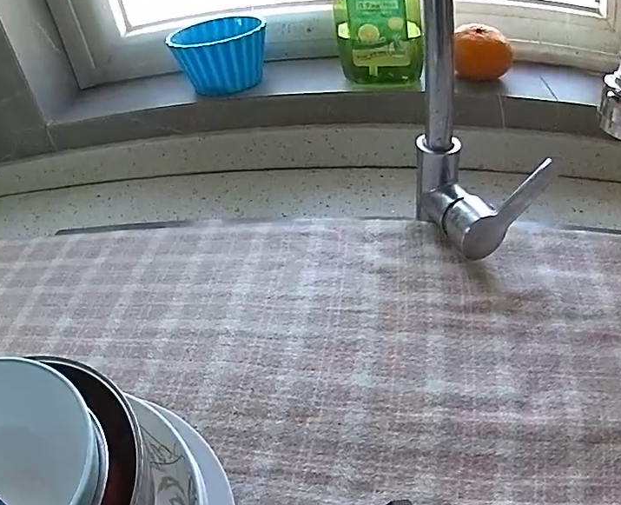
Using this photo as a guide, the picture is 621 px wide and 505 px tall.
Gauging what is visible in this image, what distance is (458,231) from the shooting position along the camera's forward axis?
39.7 centimetres

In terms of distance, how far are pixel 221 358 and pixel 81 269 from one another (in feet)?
0.605

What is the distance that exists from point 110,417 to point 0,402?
0.055 meters

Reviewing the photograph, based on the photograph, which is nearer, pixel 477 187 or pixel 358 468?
pixel 358 468

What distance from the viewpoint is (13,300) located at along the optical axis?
0.430 meters

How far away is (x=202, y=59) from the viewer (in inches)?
21.37

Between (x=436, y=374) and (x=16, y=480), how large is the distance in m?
0.257

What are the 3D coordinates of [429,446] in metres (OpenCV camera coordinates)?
(0.074, 0.110, 0.298)

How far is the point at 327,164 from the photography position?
59.4cm

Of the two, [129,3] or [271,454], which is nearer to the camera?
[271,454]

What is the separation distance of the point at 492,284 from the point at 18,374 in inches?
12.97

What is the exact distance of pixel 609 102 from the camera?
16.13 inches

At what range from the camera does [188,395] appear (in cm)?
33.6

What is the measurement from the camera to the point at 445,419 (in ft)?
1.016

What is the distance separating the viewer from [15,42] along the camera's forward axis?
1.740ft

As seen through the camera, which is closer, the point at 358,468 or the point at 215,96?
the point at 358,468

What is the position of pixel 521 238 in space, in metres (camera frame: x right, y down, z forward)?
(0.182, -0.018, 0.436)
